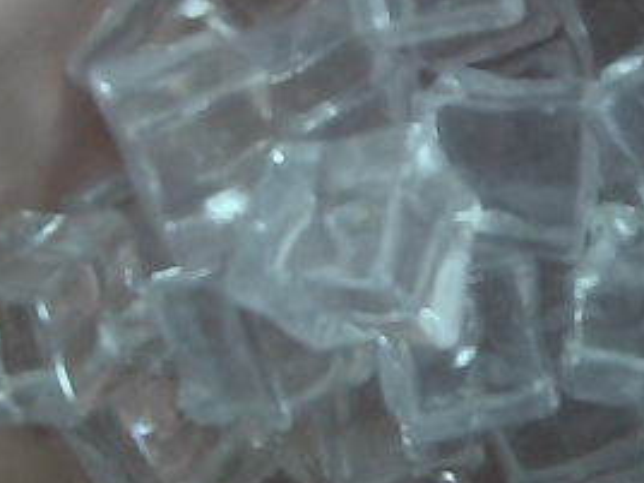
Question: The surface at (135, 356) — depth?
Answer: about 162 millimetres

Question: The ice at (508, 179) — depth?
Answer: about 147 millimetres

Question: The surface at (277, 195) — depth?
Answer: about 141 millimetres

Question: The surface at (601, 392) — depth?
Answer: about 157 millimetres

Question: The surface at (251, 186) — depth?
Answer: about 146 millimetres

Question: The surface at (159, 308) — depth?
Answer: about 161 millimetres

